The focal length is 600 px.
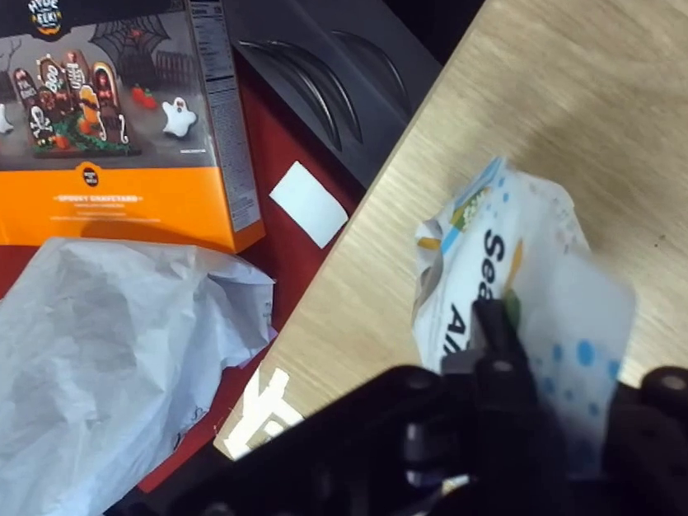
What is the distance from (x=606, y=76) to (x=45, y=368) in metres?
0.47

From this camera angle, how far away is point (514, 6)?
0.25 metres

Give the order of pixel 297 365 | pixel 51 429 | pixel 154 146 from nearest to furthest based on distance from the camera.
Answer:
pixel 297 365
pixel 51 429
pixel 154 146

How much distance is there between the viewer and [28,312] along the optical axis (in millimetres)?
531

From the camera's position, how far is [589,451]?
100mm

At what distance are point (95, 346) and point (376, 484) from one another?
0.46 m

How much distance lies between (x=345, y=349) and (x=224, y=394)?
1.045 ft

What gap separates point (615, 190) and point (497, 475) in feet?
0.69

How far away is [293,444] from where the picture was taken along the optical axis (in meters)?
0.10

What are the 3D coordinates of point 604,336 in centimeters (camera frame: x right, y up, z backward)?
(4.8, -1.4, -10.7)

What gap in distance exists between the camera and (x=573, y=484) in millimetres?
92

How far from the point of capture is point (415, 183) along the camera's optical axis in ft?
0.99

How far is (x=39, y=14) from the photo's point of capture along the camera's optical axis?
547 mm

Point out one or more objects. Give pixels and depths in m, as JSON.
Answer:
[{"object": "orange box", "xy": [85, 117], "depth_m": 0.563}]

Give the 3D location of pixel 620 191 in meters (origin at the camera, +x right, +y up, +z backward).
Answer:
(0.123, 0.030, -0.260)

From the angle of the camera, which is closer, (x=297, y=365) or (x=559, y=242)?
(x=559, y=242)

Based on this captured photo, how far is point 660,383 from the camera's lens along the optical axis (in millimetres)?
115

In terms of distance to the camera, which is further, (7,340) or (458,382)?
(7,340)
